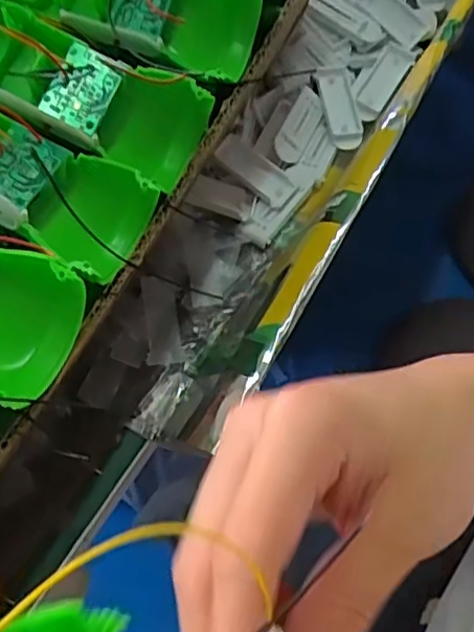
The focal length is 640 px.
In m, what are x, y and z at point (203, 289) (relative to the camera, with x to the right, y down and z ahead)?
(-0.018, -0.014, 0.340)

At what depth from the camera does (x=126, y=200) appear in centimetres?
26.2

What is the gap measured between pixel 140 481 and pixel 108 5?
22.6 centimetres

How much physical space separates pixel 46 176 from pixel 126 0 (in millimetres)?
105

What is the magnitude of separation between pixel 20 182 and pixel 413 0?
309 millimetres

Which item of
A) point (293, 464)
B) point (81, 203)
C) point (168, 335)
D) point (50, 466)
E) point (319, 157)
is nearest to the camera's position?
point (293, 464)

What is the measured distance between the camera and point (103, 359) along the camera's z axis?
319mm

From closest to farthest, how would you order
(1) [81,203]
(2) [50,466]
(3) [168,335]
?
1. (1) [81,203]
2. (2) [50,466]
3. (3) [168,335]

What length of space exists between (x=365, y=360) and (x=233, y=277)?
3.210ft

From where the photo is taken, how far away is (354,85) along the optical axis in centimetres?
40.0

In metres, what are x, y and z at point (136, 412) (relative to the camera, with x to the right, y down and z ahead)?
(-0.050, 0.048, 0.318)

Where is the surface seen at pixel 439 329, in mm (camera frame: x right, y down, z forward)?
(390, 25, 1239)

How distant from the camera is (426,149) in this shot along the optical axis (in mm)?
1316

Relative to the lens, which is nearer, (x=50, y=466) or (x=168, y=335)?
(x=50, y=466)

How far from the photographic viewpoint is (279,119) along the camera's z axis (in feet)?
1.293

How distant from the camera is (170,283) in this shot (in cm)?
34.1

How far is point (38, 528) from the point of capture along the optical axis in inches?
11.53

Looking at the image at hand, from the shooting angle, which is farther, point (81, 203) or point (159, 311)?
point (159, 311)

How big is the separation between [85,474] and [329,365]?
3.269 feet

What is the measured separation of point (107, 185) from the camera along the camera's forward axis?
26.2 centimetres

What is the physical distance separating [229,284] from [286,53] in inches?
6.49

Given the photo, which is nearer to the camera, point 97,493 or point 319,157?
point 97,493

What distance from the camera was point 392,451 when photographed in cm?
18.7
